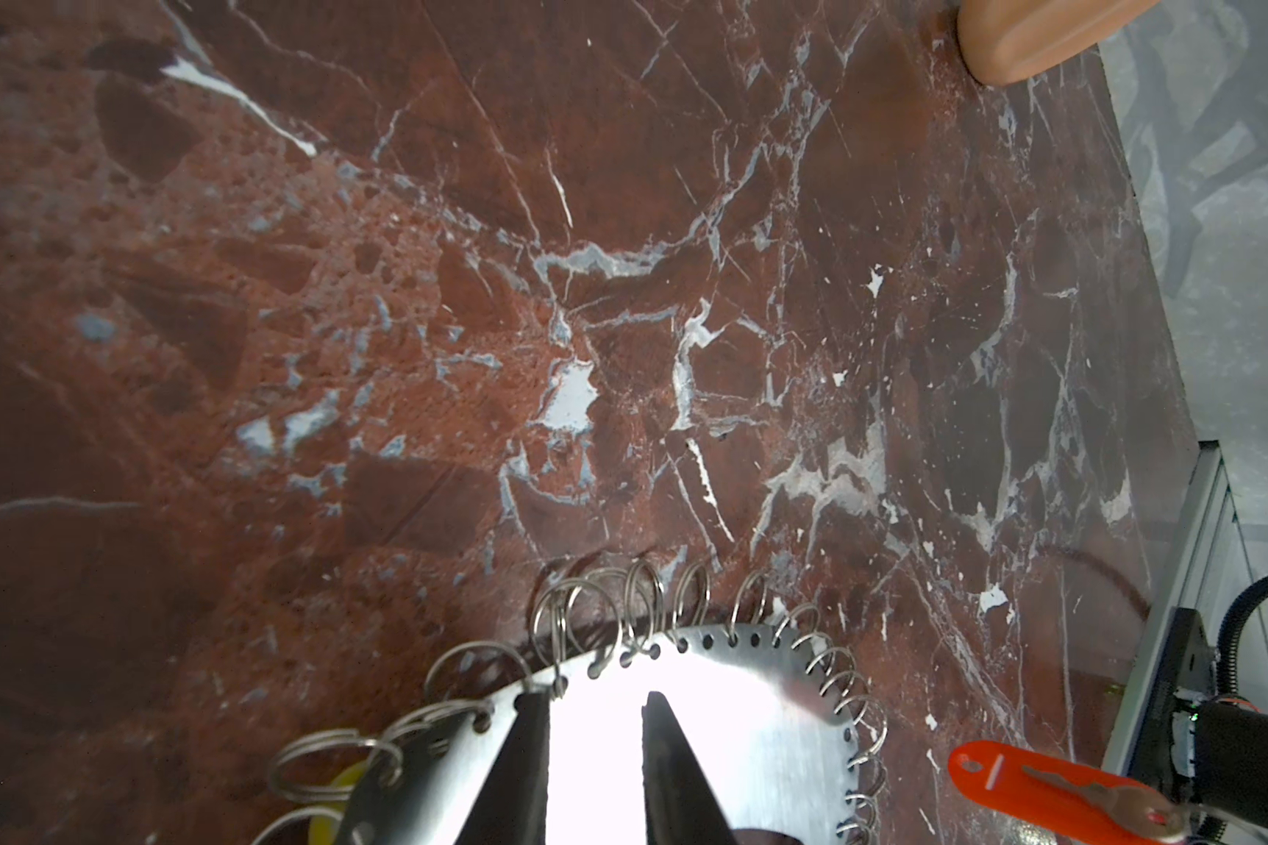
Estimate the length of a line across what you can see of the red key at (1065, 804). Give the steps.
Actual size ≈ 1.9 cm
Edge pixels: (1056, 833), (1080, 765)
Size in pixels = √((1080 - 1056)² + (833 - 765)²) = 72 px
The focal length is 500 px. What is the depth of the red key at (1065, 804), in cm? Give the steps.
Depth = focal length × actual size / size in pixels = 500 × 1.9 / 72 = 13.2 cm
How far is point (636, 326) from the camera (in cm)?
14.8
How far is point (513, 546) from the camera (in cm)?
12.4
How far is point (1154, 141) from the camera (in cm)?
43.1
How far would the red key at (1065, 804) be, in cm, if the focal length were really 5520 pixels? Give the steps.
Depth = focal length × actual size / size in pixels = 5520 × 1.9 / 72 = 145.7 cm
